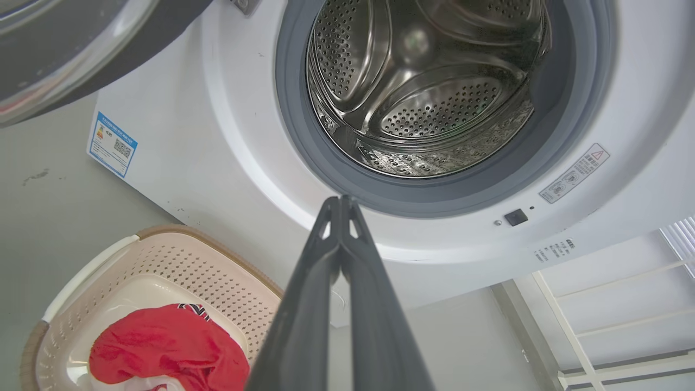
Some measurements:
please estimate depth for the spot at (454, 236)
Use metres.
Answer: 0.402m.
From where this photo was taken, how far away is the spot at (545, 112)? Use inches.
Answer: 12.2in.
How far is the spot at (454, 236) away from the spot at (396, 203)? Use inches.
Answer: 4.0in.
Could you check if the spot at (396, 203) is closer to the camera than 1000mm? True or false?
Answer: True.
